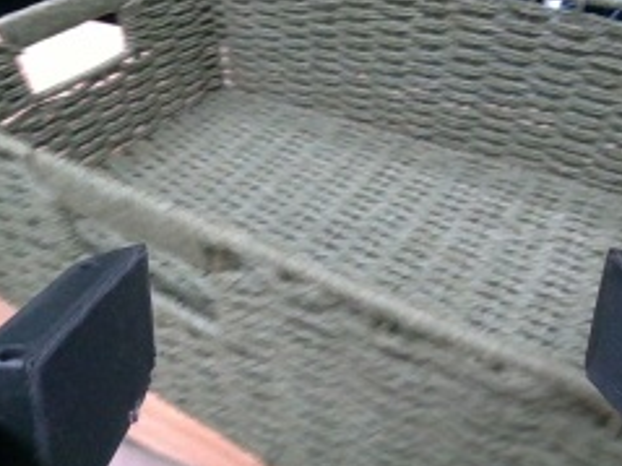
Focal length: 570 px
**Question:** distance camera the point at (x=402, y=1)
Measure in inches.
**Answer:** 14.3 inches

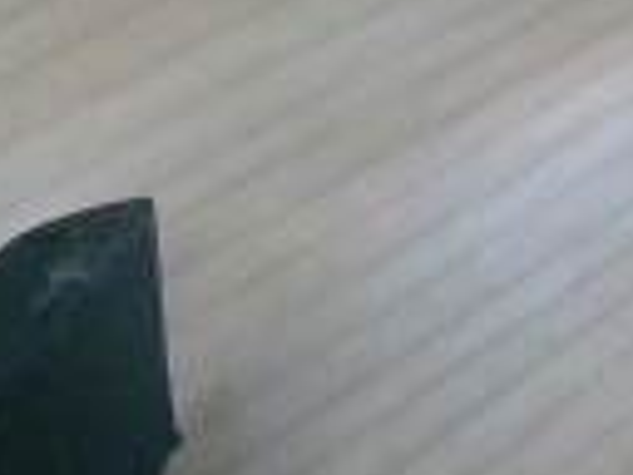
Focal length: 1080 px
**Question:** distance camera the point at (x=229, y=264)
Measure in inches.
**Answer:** 4.6 inches

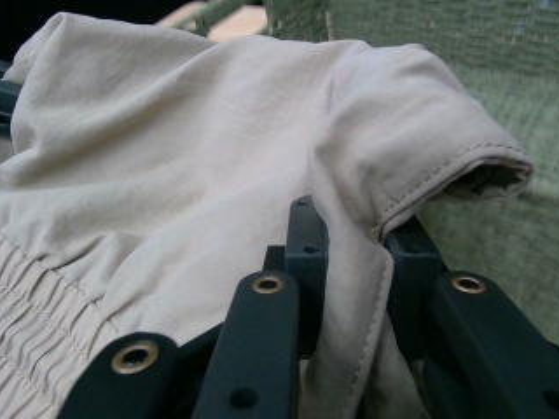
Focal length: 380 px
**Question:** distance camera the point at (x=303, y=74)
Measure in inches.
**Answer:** 5.7 inches

